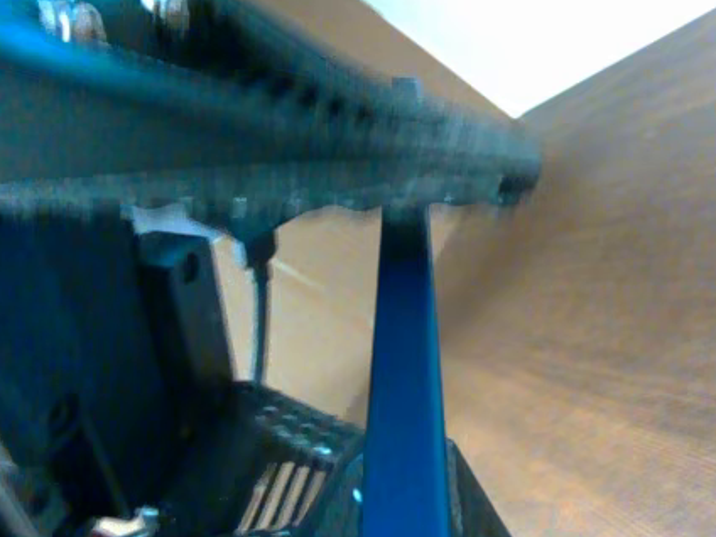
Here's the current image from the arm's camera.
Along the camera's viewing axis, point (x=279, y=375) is 78.3cm out.
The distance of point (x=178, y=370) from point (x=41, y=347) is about 4.6cm.
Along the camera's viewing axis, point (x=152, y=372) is 13.8cm out.
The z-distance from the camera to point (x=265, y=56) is 9.6cm.
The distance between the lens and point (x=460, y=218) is 85.0cm.
